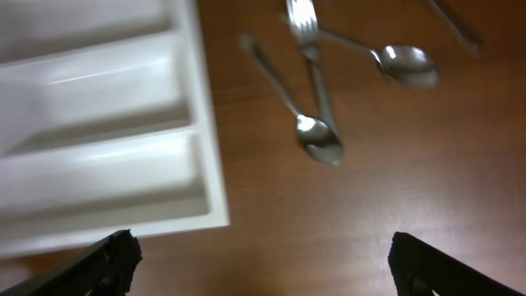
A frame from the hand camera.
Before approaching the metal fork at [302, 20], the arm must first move 49 millimetres to the right and 77 millimetres up.
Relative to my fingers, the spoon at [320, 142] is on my right.
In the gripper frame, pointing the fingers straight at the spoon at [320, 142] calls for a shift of 75 millimetres to the right and 65 millimetres down.
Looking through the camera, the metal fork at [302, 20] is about 326 millimetres away.
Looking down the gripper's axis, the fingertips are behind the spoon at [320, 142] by 240 millimetres.
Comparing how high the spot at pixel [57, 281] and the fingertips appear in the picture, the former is lower.
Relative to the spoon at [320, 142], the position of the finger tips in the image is lower.
